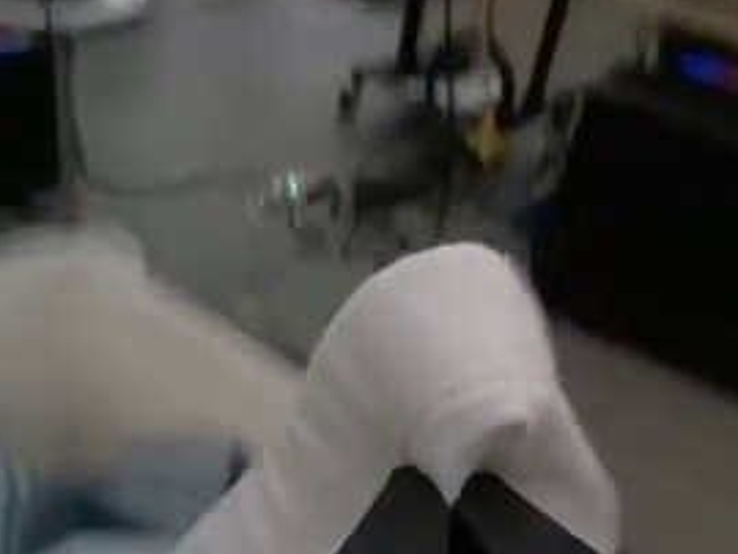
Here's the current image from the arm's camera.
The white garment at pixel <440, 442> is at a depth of 0.3 feet.
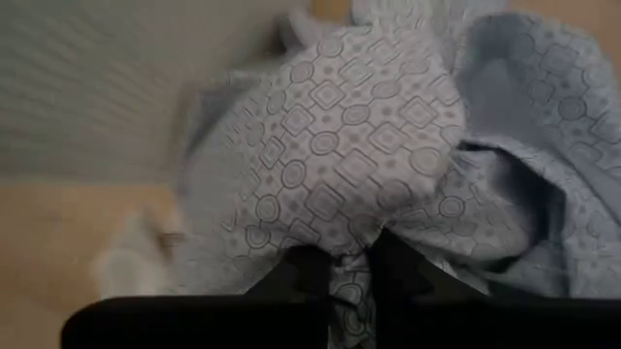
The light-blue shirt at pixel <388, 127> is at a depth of 0.3 feet.
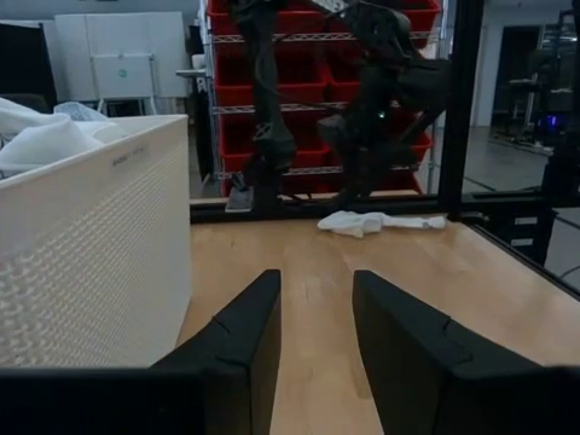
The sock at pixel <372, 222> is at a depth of 2.2 feet.
